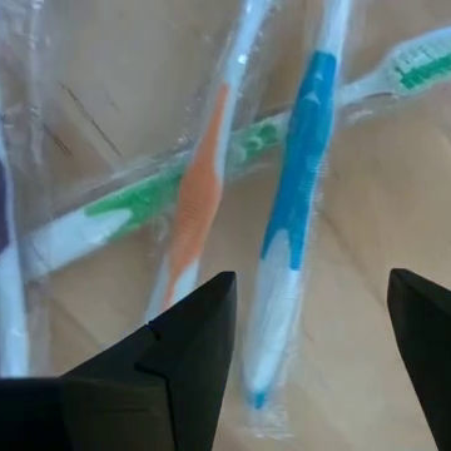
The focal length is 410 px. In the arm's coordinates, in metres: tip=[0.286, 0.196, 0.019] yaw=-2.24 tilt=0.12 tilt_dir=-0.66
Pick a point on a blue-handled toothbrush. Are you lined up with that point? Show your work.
Blue-handled toothbrush: at (291, 214)
Spot straight below the gripper: (314, 259)
Error right in the image: about -0.009 m
Error up in the image: about 0.017 m
Image right, in the arm's axes = (cos(yaw), sin(yaw)) = (cos(-2.24), sin(-2.24)) = (-0.620, -0.784)
Image up, in the arm's axes = (-sin(yaw), cos(yaw)) = (0.784, -0.620)
Move = error right * image right + error up * image up = -0.009 * (-0.620, -0.784) + 0.017 * (0.784, -0.620) = (0.019, -0.003) m
New position = tip + move = (0.286, 0.196) + (0.019, -0.003) = (0.305, 0.193) m
Distance to move = sqrt(0.019^2 + (-0.003)^2) = 0.019 m
Lined up (within 0.02 m)? 0.019 < 0.02, so yes
